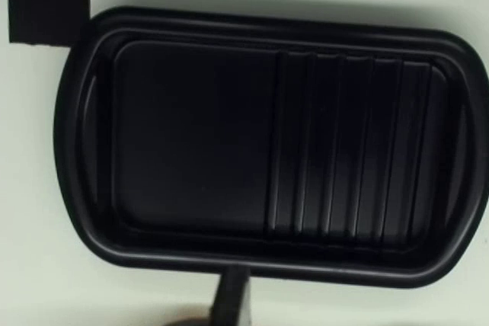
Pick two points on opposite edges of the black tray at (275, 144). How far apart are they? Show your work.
Physical span ≈ 15.1 cm
Edges: (264, 274), (283, 19)
Span in pixels = sqrt((283 - 264)^2 + (274 - 19)^2) = 256 px
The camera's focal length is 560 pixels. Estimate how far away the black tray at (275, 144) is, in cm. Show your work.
Depth = focal length * physical span / span in pixels = 560 * 15.1 / 256 = 33.0 cm
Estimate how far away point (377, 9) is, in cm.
33.6
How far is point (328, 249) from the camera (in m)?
0.358
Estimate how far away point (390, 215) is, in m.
0.357
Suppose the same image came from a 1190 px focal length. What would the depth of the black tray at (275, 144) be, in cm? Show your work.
Depth = focal length * physical span / span in pixels = 1190 * 15.1 / 256 = 70.2 cm
